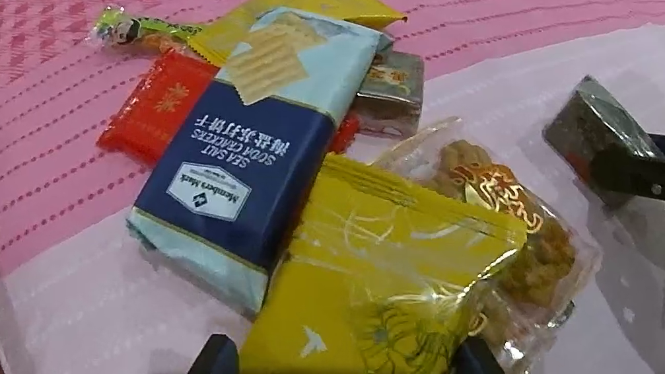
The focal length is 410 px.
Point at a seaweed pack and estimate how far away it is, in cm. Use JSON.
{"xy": [591, 113], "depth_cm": 15.9}
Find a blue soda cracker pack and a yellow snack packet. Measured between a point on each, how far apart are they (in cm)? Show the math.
Blue soda cracker pack: at (247, 146), depth ≈ 13.7 cm
Yellow snack packet: at (366, 324), depth ≈ 11.5 cm
Gap across the image ≈ 6.9 cm
Depth gap = 13.7 - 11.5 = 2.2 cm
Distance = √(gap across the image² + depth gap²) = √(6.9² + 2.2²) = 7.2 cm
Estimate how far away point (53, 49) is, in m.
0.19
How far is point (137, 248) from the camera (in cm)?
15.0
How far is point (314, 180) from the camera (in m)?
0.14
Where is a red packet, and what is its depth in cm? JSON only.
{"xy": [155, 106], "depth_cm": 16.3}
